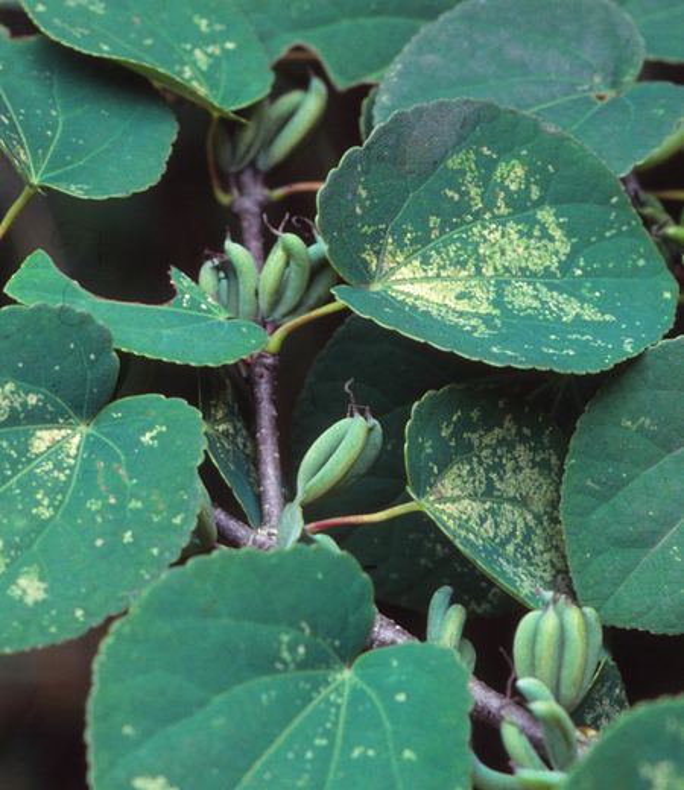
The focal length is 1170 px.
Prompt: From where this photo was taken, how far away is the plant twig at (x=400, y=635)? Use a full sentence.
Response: The photo places the plant twig at (x=400, y=635) at a depth of 17.3 centimetres.

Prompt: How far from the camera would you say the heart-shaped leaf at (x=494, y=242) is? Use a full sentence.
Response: Measured from the camera, the heart-shaped leaf at (x=494, y=242) is 19.7 centimetres away.

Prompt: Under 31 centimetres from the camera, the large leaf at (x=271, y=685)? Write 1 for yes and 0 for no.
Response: 1

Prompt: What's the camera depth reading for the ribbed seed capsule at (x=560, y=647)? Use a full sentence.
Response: Seen from the camera, the ribbed seed capsule at (x=560, y=647) lies at a depth of 16.3 centimetres.

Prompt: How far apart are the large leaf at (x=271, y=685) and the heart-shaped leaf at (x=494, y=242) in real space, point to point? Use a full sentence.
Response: Between the large leaf at (x=271, y=685) and the heart-shaped leaf at (x=494, y=242), the distance is 8.6 centimetres.

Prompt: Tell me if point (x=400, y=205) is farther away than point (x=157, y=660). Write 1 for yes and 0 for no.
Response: 1

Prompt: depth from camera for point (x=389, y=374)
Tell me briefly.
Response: Point (x=389, y=374) is at a depth of 21.8 centimetres.

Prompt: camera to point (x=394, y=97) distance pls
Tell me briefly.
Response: The distance between the lens and point (x=394, y=97) is 22.3 centimetres.

